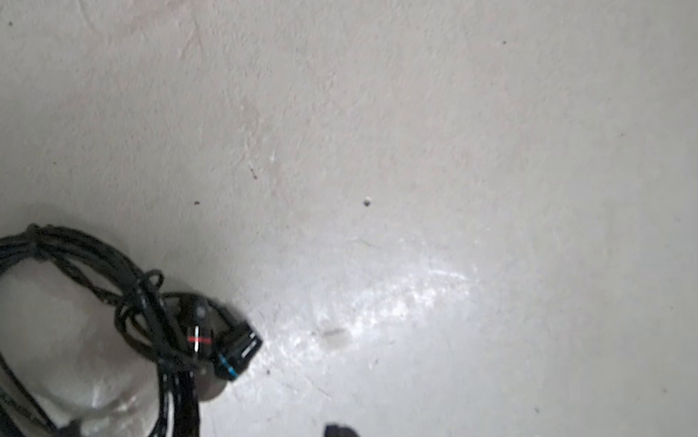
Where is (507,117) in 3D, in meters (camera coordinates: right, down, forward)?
(0.044, -0.029, 0.158)

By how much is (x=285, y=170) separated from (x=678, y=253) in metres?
0.134

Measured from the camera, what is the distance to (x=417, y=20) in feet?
0.463

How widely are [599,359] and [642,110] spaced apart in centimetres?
7.5

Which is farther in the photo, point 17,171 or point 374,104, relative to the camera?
point 374,104

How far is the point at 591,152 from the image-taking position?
6.76 inches

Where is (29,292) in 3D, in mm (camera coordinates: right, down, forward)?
(-81, 19, 106)

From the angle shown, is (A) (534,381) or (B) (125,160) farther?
(A) (534,381)

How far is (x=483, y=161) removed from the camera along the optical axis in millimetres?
157

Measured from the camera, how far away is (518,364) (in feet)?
0.565

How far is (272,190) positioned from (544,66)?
89mm

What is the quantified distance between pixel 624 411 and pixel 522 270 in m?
0.061

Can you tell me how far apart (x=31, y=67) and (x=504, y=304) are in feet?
0.495

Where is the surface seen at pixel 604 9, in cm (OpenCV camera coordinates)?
(7.2, -5.9, 16.6)

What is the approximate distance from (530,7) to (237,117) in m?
0.092

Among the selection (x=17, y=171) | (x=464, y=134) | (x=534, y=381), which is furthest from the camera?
(x=534, y=381)

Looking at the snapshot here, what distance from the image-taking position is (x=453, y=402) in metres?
0.165

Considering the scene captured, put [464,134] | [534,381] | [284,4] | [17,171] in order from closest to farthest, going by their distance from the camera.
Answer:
[17,171]
[284,4]
[464,134]
[534,381]

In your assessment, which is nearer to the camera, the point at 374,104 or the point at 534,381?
the point at 374,104

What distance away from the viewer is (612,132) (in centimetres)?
17.4

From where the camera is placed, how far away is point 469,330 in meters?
0.163

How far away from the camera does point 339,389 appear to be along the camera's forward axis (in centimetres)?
14.8

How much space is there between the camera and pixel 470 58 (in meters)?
0.150
